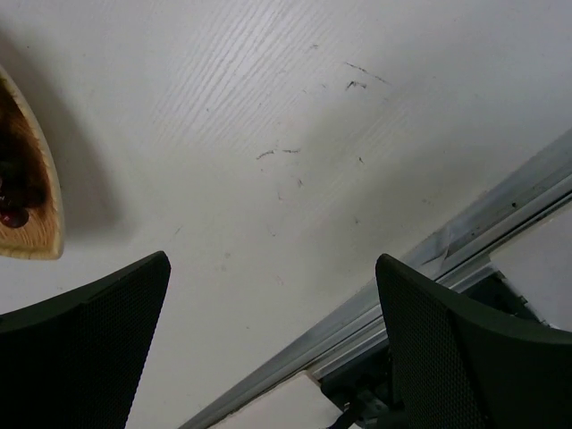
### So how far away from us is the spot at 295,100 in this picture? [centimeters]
26.2 centimeters.

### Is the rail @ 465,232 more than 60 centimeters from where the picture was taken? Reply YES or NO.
NO.

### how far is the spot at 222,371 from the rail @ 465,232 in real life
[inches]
11.1 inches.

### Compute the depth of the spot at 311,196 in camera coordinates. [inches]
11.3 inches.

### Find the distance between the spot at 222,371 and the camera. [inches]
14.9 inches.

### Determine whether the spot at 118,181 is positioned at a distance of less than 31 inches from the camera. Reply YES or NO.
YES.

